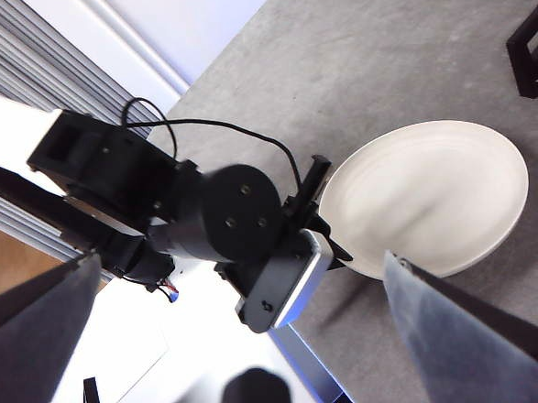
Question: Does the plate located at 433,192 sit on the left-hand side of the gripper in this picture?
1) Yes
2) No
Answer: 2

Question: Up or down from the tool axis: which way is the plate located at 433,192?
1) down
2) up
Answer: 1

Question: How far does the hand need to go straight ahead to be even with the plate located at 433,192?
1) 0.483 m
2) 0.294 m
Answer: 2

